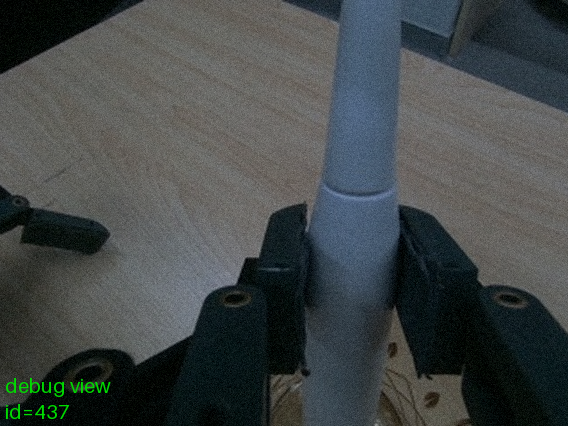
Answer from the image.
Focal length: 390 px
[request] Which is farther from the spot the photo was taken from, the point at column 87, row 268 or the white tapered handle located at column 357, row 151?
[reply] The point at column 87, row 268 is deeper.
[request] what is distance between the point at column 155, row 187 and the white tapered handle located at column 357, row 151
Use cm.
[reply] Straight line: 22.0 cm.
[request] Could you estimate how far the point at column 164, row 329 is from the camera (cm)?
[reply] It's 21.5 cm away.
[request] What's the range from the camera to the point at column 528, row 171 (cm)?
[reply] It's 25.6 cm away.
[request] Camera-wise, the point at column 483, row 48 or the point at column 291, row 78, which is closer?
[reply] The closer one is the point at column 291, row 78.
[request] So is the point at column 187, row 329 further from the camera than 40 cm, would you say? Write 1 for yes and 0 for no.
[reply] 0
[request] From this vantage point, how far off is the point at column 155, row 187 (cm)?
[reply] The camera is 27.2 cm from the point at column 155, row 187.
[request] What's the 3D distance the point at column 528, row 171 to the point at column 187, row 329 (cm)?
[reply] Best guess: 24.5 cm.
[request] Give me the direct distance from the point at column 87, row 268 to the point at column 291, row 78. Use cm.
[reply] About 21.3 cm apart.
